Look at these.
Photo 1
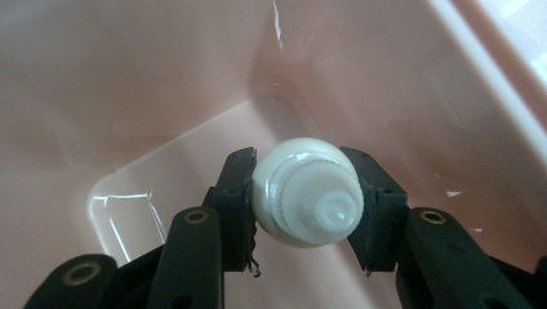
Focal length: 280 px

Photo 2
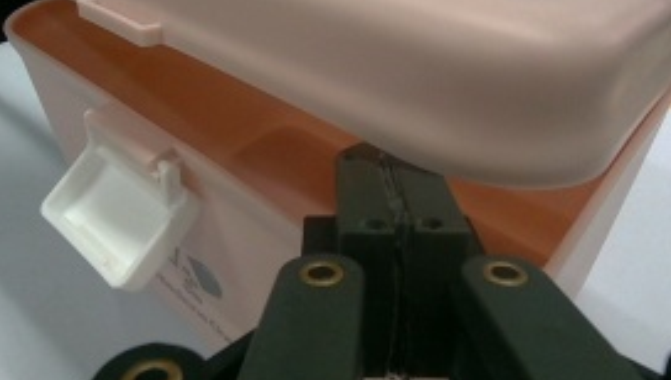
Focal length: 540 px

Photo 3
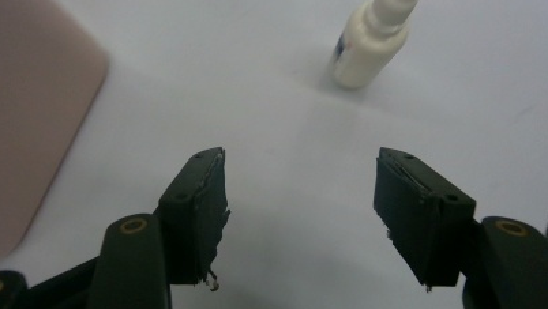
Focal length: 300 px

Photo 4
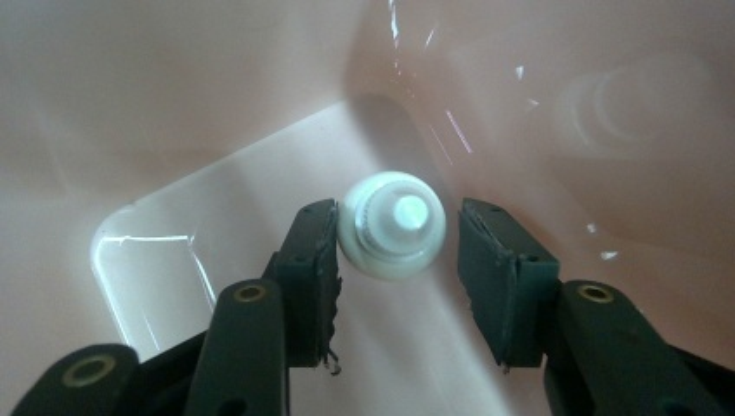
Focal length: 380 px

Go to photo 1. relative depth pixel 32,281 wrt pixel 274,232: 1.8 inches
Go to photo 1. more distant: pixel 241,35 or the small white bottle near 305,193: Pixel 241,35
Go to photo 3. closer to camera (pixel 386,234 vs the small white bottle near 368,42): The small white bottle near 368,42
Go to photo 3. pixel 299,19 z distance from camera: 7.8 inches
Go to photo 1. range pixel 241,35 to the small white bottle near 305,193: 3.0 inches
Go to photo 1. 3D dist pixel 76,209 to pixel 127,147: 2.1 inches
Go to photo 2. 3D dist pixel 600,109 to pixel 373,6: 1.3 inches
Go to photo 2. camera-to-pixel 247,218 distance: 5.1 inches
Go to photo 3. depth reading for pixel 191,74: 7.5 inches
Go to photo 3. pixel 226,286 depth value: 6.9 inches
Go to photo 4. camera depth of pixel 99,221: 5.8 inches
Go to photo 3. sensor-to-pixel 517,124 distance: 7.4 inches
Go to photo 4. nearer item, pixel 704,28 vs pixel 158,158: Pixel 158,158
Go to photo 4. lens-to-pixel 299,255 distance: 2.9 inches
